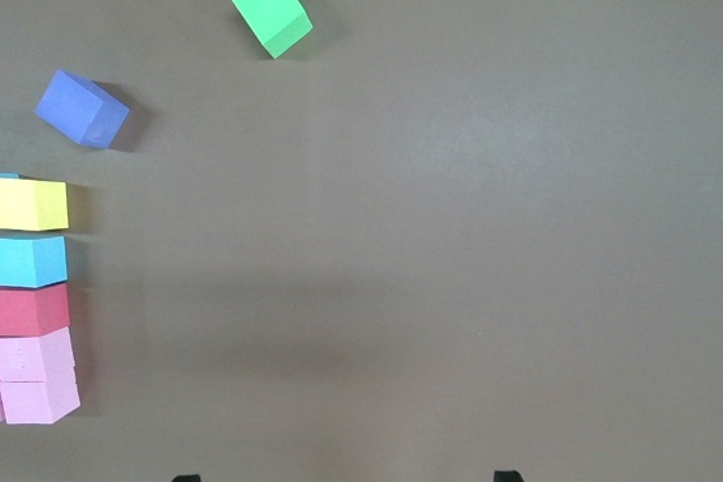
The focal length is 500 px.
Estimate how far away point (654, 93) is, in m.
0.598
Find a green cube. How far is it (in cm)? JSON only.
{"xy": [278, 19], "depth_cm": 53.9}
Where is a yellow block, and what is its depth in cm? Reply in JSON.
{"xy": [26, 204], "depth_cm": 58.8}
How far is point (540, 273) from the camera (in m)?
0.649
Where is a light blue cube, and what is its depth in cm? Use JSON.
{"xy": [74, 105], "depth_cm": 56.6}
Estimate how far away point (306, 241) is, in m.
0.651
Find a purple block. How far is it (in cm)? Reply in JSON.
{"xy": [37, 357], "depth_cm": 63.4}
